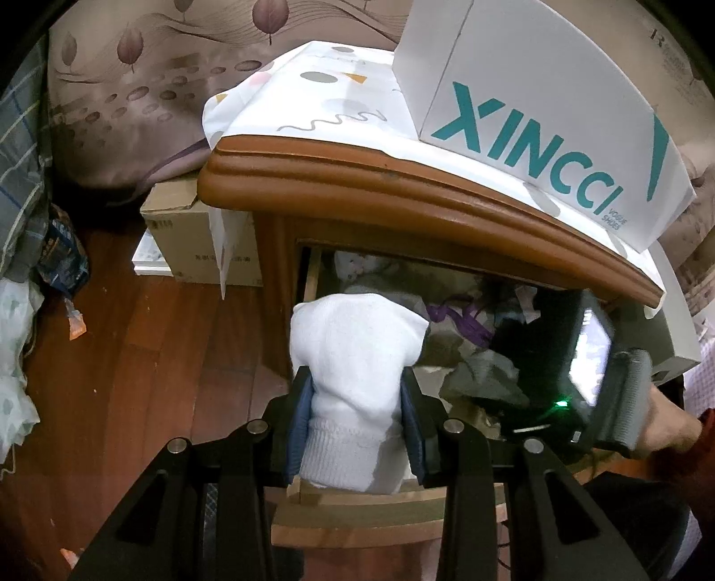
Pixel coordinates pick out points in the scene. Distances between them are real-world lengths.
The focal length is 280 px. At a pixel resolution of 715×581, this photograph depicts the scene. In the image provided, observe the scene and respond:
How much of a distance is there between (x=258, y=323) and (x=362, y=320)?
0.49 meters

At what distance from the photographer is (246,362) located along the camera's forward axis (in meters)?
0.51

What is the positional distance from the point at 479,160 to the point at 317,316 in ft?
0.42

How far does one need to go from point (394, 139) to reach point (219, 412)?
1.705ft

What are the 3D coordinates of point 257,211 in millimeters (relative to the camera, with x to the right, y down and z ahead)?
(-46, -43, 117)

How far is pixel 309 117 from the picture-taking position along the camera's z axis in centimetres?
12.1

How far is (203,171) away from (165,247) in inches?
17.96

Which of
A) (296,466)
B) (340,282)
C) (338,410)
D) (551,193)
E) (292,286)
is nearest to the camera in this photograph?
(296,466)

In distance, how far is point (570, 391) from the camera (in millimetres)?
133

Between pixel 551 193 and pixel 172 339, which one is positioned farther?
pixel 172 339

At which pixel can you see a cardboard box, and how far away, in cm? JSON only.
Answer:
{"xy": [192, 241], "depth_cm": 43.4}

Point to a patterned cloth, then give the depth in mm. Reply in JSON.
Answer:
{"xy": [326, 103], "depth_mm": 135}

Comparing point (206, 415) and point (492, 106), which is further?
point (206, 415)

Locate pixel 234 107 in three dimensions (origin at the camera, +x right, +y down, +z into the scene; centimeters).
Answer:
(-17.1, -27.6, 28.5)

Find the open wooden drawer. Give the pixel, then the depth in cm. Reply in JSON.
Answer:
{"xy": [357, 523], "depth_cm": 12.7}

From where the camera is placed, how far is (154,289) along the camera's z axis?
1.740 feet

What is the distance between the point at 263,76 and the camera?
27.3 centimetres

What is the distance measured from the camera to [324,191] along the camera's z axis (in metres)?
0.11

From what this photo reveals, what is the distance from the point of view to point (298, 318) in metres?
0.12

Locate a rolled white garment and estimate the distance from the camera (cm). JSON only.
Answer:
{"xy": [355, 353], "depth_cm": 10.4}

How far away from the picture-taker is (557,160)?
122 mm

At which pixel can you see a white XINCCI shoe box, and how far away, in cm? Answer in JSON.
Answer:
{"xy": [536, 107], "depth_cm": 9.6}
